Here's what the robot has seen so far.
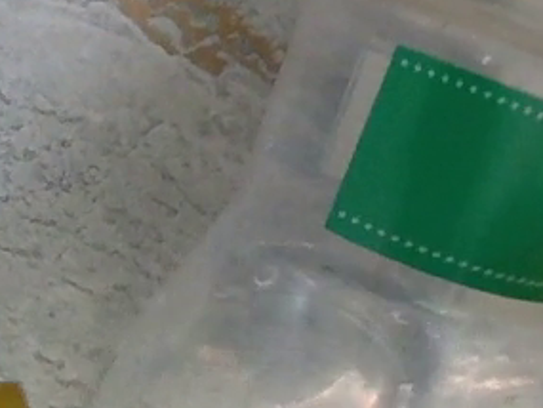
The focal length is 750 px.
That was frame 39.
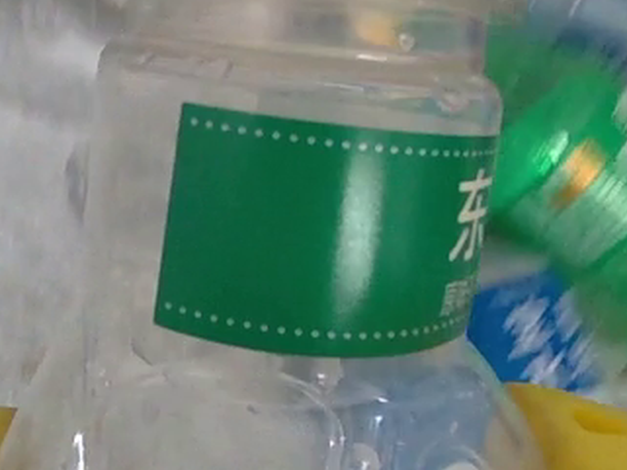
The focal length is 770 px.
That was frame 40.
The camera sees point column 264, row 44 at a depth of 7.2 cm.
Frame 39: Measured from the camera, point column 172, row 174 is 11.4 cm away.
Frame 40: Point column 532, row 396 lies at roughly 8.8 cm from the camera.
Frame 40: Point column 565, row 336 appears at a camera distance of 19.4 cm.
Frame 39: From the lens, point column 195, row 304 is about 11.7 cm away.
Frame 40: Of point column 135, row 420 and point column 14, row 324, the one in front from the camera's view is point column 135, row 420.
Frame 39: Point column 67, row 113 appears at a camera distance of 11.1 cm.
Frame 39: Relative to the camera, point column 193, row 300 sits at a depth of 11.7 cm.
